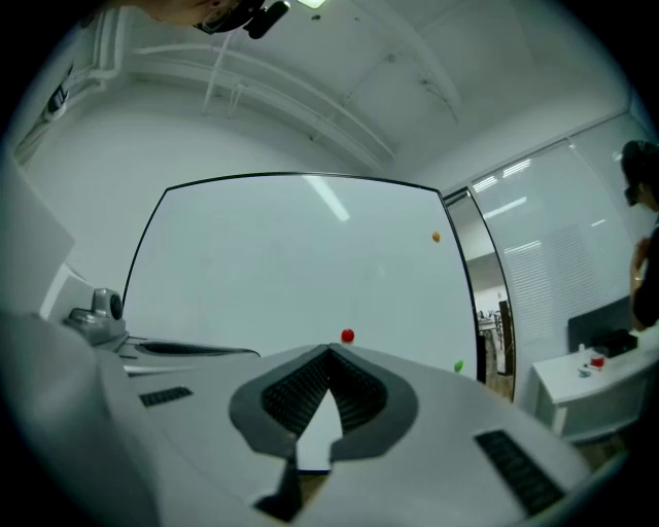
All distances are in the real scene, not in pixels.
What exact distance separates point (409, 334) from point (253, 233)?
0.487 meters

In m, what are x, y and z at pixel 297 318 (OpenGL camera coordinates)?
(-0.074, -0.122, -0.334)

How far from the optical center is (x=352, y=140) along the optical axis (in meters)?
1.774

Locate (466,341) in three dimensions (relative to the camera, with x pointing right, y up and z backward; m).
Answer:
(0.398, -0.224, -0.336)

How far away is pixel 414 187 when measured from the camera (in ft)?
1.764

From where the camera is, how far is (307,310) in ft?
1.126

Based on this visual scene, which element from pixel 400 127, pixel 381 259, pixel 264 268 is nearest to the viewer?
pixel 264 268

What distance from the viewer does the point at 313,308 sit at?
1.136 feet

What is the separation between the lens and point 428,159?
156.9cm

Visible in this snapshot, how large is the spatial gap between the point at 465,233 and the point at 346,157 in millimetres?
1988

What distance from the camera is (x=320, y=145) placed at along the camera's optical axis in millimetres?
1938

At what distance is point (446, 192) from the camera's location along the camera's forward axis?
1356mm

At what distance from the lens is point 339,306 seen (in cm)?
35.3

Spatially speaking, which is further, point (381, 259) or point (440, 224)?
point (440, 224)

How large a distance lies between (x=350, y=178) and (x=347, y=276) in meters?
0.369

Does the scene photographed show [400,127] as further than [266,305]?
Yes

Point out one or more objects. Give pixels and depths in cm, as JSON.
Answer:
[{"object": "orange magnet", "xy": [436, 238], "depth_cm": 45.2}, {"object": "red magnet", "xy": [348, 337], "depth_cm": 32.8}, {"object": "green magnet", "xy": [457, 365], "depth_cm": 31.1}]

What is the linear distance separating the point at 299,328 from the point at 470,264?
195.4cm
